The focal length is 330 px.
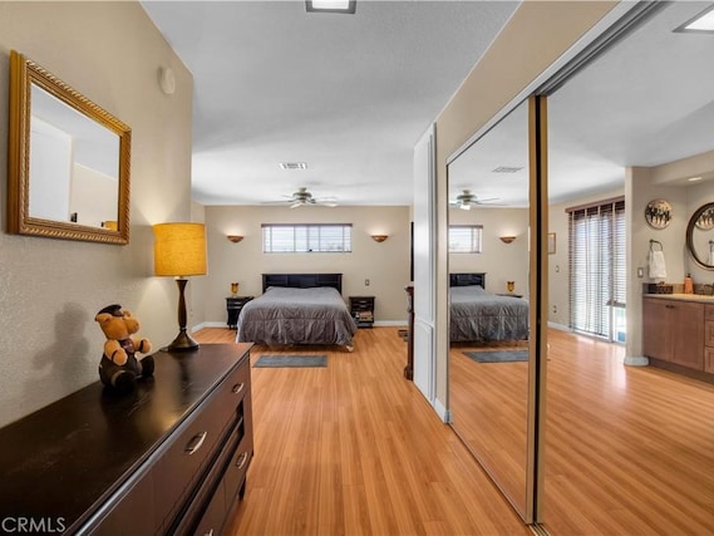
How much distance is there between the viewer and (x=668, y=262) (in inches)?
82.2

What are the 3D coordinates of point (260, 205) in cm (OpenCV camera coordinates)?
(-211, -137, 730)

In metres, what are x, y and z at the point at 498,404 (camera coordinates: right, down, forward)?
(0.99, 0.95, 2.28)

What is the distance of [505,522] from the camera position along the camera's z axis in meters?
1.71

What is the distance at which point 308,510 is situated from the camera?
1.82 metres

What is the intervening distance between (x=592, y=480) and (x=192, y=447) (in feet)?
7.32

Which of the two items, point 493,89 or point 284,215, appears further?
point 284,215

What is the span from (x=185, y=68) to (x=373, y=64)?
126 centimetres

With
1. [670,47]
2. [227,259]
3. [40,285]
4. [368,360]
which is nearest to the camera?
[40,285]

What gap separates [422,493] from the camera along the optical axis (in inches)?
76.3

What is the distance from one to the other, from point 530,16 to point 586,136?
988mm

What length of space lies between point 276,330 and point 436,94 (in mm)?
4083

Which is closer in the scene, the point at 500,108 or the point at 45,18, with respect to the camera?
the point at 45,18

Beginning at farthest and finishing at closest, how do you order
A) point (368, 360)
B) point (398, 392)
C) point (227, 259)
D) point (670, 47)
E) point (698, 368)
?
point (227, 259)
point (368, 360)
point (398, 392)
point (698, 368)
point (670, 47)

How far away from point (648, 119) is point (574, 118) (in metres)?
0.41

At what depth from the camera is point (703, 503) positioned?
66.6 inches

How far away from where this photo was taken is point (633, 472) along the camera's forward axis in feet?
6.48

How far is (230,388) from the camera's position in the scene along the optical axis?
1.59m

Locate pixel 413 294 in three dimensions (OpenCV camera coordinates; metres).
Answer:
(0.66, 0.31, 3.84)

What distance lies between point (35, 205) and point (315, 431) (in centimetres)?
234

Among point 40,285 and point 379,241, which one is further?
point 379,241

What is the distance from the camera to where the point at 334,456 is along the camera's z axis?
7.68ft

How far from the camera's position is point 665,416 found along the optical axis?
6.97 ft
